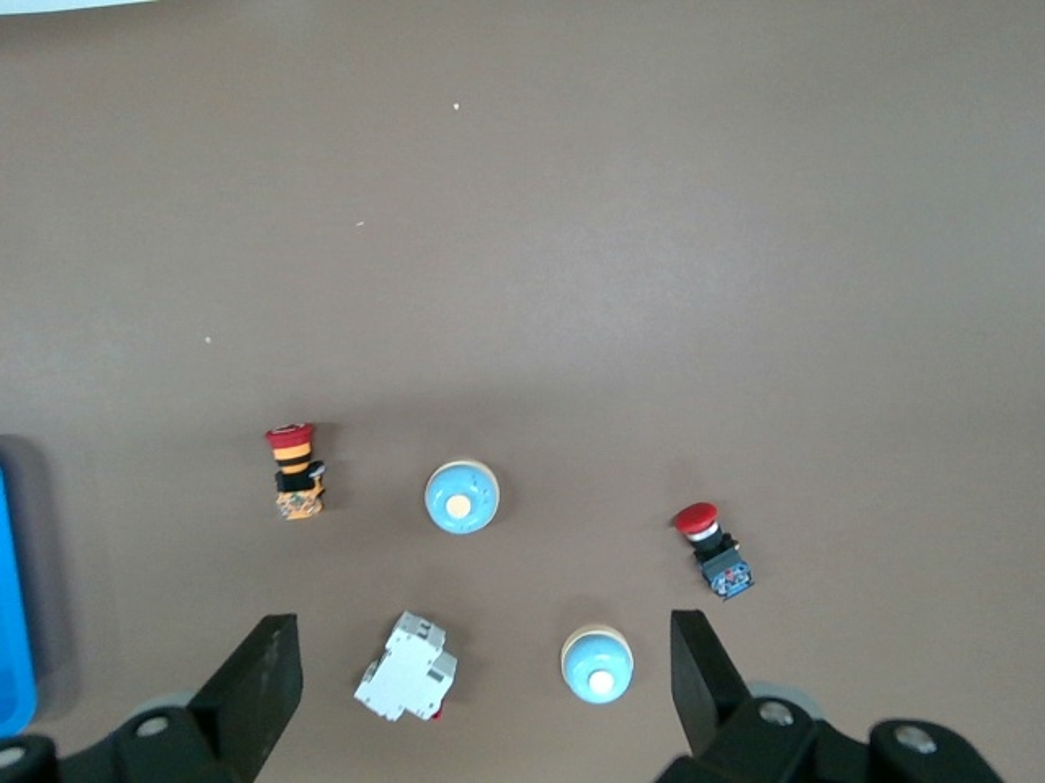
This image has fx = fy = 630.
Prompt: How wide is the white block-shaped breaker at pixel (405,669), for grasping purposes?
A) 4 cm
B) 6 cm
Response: B

